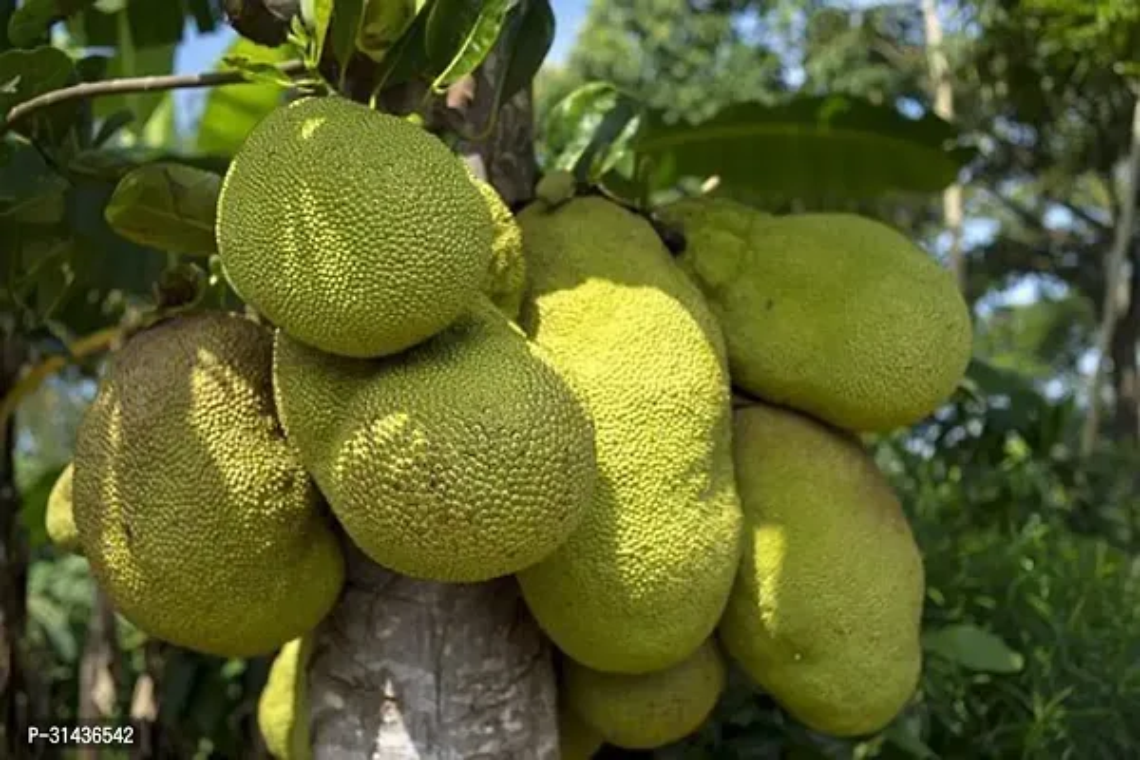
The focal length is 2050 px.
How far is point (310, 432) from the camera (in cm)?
160.8
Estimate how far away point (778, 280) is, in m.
1.883
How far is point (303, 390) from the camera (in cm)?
160.4
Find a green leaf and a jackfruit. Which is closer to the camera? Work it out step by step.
Green leaf: at (812, 149), depth ≈ 266.6 cm
Jackfruit: at (637, 436), depth ≈ 168.4 cm
Depths: 168.4 < 266.6
Closer to the camera: jackfruit
